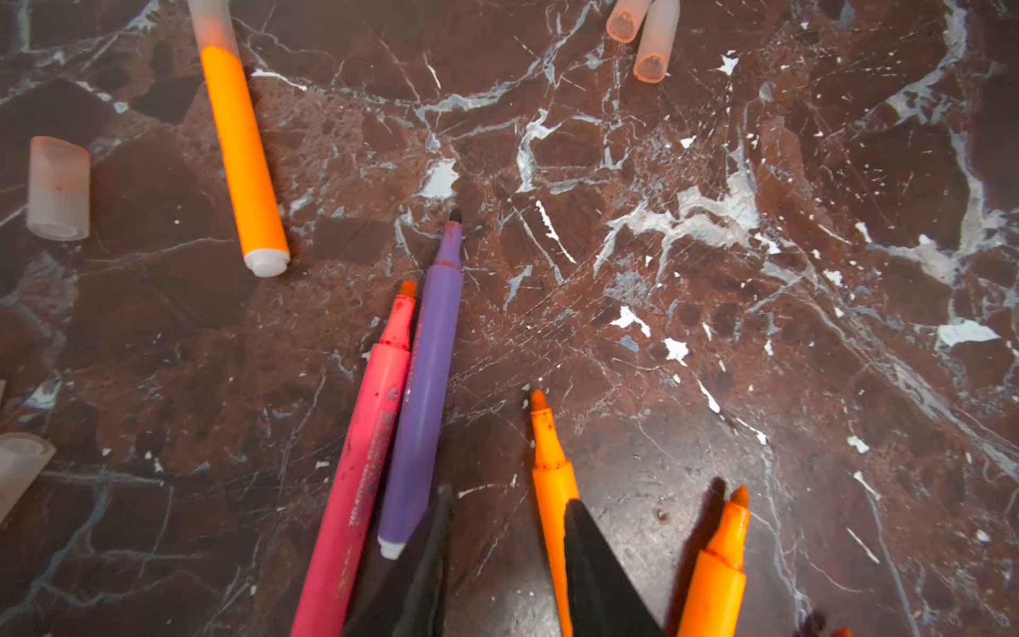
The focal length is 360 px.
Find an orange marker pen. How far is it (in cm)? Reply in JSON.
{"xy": [259, 226], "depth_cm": 14.1}
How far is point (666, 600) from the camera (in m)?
0.13
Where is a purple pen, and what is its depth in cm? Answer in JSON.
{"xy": [408, 487], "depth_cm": 12.7}
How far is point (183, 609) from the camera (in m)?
0.13
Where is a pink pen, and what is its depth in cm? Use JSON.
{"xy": [337, 567], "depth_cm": 12.1}
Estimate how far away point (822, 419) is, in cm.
14.9
